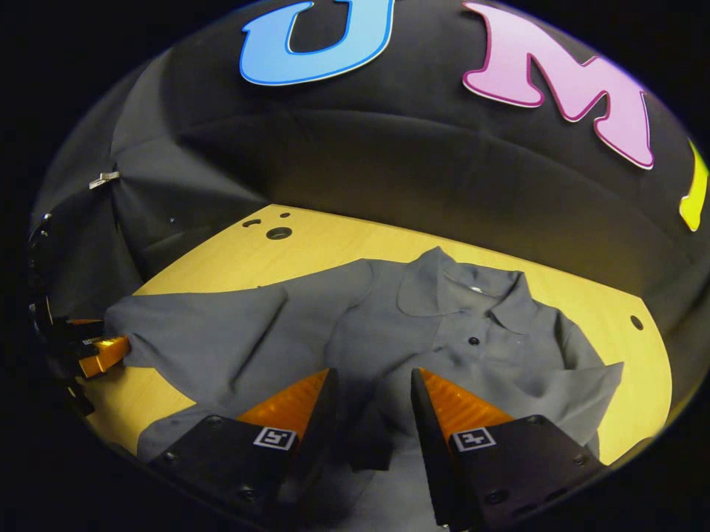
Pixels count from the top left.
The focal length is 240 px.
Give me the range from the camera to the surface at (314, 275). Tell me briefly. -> Estimated at 34.6 centimetres.
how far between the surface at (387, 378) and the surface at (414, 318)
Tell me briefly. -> approx 11.1 centimetres
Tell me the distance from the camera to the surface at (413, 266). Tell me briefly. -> It's 37.8 centimetres away.
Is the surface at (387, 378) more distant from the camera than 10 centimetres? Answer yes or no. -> Yes.
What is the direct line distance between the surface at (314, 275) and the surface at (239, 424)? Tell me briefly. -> Around 28.7 centimetres.
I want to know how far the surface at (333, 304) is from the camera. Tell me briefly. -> 28.9 centimetres or so.
